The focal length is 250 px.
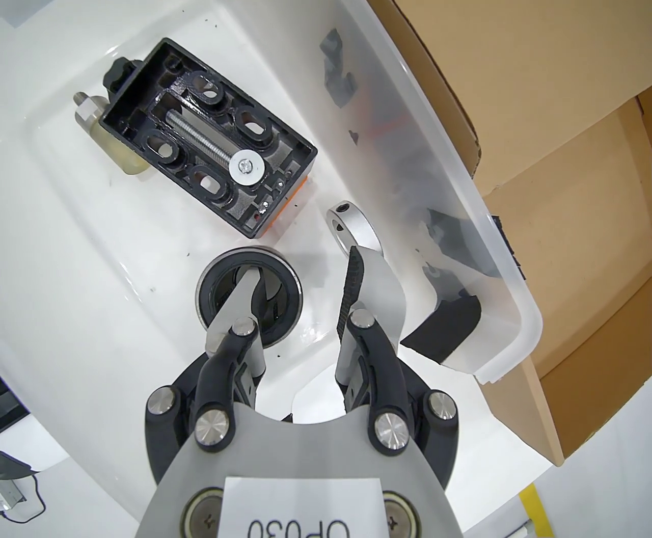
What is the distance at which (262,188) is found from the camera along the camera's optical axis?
138mm

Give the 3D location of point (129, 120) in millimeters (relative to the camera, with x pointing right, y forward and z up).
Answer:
(-101, 133, 89)

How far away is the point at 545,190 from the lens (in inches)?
7.83

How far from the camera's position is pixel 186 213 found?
0.172 m

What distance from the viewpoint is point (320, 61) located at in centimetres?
12.0

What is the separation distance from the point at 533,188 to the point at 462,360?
0.192m

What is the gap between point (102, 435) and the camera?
187 millimetres

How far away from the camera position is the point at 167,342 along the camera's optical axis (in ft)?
0.597

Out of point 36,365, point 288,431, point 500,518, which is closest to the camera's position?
point 288,431

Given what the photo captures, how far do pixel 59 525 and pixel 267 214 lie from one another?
331 millimetres

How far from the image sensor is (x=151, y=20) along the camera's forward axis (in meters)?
0.152

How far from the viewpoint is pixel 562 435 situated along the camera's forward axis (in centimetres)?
17.5

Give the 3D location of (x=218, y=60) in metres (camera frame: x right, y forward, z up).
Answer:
(-0.062, 0.160, 0.151)

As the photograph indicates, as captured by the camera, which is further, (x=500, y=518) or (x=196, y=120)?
(x=500, y=518)

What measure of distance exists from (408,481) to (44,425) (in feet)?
0.892

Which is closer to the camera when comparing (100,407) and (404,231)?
(404,231)

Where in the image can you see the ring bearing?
[292, 297]

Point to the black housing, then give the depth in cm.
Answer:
[209,137], 13.3 cm

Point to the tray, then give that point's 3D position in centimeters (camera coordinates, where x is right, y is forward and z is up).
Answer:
(461, 204), at (6.5, 9.9, 3.0)

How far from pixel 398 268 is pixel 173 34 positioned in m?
0.235
